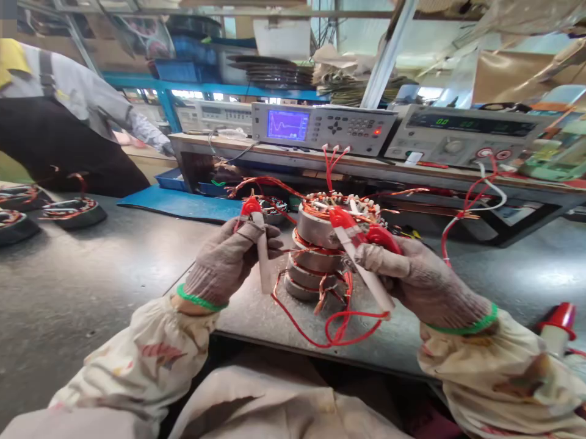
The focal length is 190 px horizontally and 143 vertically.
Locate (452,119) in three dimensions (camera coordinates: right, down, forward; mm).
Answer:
(395, -328, 488)

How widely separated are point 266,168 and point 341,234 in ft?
2.929

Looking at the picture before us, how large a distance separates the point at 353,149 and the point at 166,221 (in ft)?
2.173

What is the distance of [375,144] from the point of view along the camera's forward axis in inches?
21.23

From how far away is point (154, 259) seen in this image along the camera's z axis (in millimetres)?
509

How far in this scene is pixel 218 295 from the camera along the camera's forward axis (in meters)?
0.191

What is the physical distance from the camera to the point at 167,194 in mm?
751

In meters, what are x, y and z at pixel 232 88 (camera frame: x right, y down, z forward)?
(-0.426, -1.216, 1.331)

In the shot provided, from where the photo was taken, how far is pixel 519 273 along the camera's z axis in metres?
0.581

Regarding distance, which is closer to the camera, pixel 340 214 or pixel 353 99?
pixel 340 214

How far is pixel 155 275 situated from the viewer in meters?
0.448

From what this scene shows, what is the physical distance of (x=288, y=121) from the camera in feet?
1.810

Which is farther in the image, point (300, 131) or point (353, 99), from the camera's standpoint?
point (353, 99)

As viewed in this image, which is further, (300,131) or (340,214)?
(300,131)

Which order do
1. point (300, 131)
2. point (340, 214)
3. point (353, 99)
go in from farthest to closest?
1. point (353, 99)
2. point (300, 131)
3. point (340, 214)

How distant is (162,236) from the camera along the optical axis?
1.892 feet

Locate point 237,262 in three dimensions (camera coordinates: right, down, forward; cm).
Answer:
(-5.9, 6.0, 20.0)

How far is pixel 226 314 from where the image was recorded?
0.378 meters

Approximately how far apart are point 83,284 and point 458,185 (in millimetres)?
997

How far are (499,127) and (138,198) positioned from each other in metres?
1.126

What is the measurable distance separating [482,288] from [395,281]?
540 mm

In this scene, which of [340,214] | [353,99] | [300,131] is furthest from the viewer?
[353,99]

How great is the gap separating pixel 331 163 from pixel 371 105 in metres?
0.558
